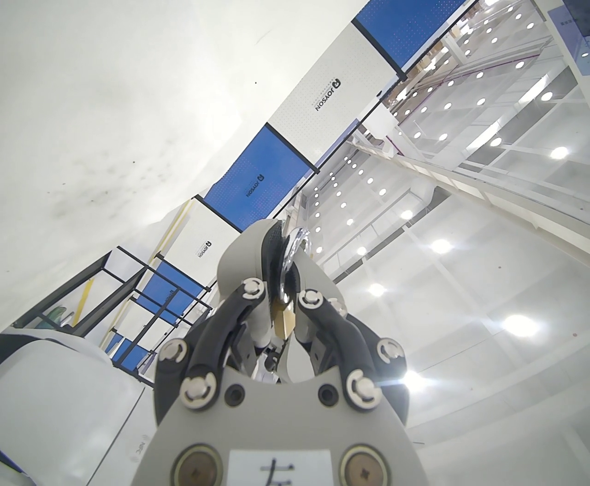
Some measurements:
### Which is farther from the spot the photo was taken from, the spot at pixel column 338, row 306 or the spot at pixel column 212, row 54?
spot at pixel column 212, row 54

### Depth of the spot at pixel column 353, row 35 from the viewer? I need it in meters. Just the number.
2.25

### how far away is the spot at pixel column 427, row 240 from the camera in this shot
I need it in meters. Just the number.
5.13

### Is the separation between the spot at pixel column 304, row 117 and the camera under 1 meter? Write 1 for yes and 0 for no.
0

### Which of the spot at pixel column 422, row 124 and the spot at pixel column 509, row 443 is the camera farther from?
spot at pixel column 422, row 124

